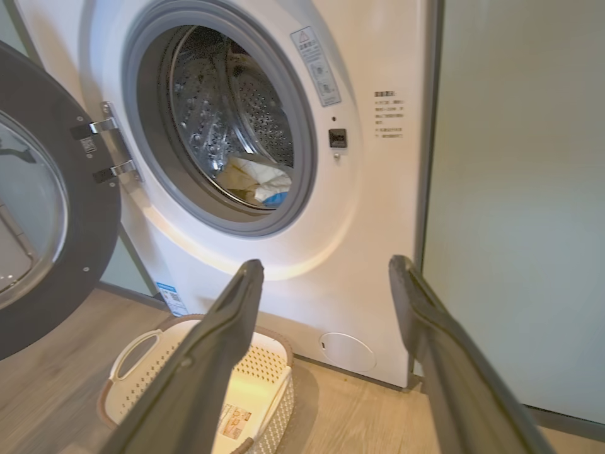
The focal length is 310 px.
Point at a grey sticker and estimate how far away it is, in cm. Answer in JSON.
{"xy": [316, 65], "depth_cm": 32.1}
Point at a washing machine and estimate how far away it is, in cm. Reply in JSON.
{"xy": [366, 208], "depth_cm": 37.5}
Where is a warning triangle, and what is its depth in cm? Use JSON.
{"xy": [303, 36], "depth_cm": 30.9}
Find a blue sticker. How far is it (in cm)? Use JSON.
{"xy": [171, 299], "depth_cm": 74.0}
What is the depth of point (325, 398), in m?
0.589
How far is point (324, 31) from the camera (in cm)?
29.1
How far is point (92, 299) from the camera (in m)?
0.957
